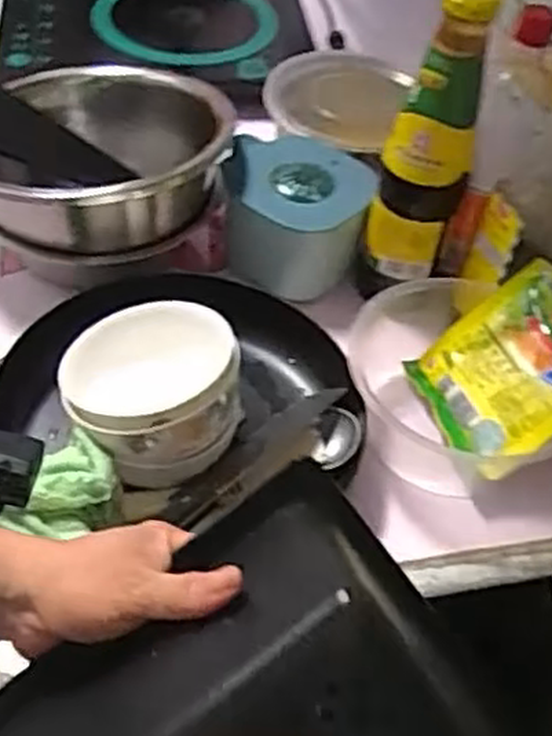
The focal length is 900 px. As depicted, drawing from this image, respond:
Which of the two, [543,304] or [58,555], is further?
[543,304]

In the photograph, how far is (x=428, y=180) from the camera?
2.153ft

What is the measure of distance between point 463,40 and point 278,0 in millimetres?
459

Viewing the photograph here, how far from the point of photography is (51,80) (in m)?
0.768

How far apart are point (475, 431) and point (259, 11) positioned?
23.04 inches

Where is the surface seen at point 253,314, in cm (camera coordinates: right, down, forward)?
(-1.7, -4.1, 68.5)

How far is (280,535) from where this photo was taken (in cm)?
43.7

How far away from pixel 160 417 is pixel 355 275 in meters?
0.290

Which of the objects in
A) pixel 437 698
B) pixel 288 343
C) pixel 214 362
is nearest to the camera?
pixel 437 698

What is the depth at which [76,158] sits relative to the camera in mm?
776

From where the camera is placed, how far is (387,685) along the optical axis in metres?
0.383

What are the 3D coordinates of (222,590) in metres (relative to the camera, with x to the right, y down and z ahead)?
(-0.024, 0.097, 0.395)

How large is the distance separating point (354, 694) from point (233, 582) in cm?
6.8

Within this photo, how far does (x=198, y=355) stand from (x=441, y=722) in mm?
303

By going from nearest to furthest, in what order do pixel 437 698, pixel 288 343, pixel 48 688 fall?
pixel 437 698
pixel 48 688
pixel 288 343

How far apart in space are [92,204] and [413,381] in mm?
276

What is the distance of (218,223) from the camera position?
82.4 centimetres

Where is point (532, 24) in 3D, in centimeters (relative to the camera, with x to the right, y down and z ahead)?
(17.7, -23.9, 62.1)

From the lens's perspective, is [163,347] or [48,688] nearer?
[48,688]

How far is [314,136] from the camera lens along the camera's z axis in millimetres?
768

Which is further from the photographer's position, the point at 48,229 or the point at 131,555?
the point at 48,229

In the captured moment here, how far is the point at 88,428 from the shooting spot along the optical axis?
0.549 metres

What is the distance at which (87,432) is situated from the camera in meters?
0.551
